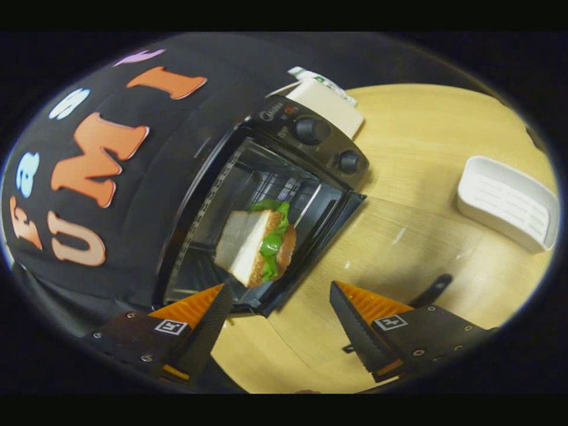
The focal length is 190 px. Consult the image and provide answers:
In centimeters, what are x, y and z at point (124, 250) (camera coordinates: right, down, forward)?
(-54.0, 13.9, 48.0)

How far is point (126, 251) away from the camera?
486 millimetres

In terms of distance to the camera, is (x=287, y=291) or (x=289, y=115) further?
(x=287, y=291)

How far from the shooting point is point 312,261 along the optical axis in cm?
25.5

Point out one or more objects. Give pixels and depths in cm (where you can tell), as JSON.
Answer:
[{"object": "door", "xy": [315, 238], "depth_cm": 25.3}, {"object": "pale box", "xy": [326, 104], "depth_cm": 26.2}, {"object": "white tray", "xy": [506, 201]}, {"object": "wooden table", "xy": [427, 249], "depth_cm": 15.6}, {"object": "toaster oven", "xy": [273, 195]}, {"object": "sandwich", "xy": [257, 244]}]

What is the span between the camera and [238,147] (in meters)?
0.17

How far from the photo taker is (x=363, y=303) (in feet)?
0.33

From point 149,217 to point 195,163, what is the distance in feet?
0.79

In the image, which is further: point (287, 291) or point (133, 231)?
point (133, 231)

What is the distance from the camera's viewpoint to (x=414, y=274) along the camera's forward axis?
0.513 feet

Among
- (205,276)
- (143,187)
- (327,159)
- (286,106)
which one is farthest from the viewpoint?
(143,187)

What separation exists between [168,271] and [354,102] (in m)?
0.44

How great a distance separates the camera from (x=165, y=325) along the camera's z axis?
0.06m

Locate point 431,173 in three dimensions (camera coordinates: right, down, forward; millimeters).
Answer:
(176, -57, 176)

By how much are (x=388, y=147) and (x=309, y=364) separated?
0.37 metres

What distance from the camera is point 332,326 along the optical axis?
0.640 feet

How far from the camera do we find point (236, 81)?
0.46m

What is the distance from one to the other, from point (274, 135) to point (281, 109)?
32 mm
